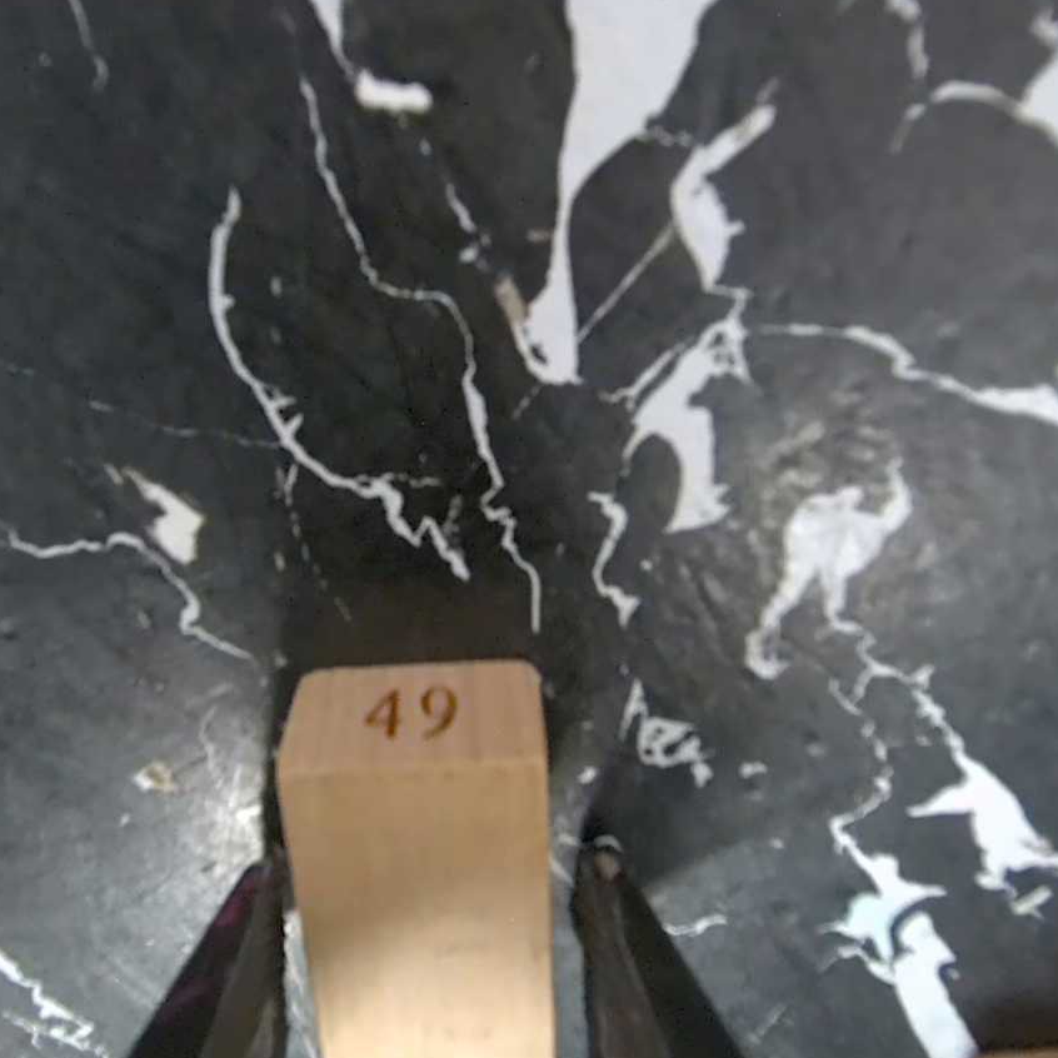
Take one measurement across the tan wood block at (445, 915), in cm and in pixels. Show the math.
Physical span ≈ 2.4 cm
Edge pixels: (301, 921), (550, 912)
Span in pixels = √((550 - 301)² + (921 - 912)²) = 249 px
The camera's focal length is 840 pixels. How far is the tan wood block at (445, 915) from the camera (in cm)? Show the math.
Distance = focal length · physical span / span in pixels = 840 · 2.4 / 249 = 8.1 cm
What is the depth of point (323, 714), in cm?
8.3
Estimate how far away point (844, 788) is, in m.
0.092
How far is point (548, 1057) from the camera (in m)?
0.085
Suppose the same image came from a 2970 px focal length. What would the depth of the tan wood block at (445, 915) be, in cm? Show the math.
Distance = focal length · physical span / span in pixels = 2970 · 2.4 / 249 = 28.6 cm
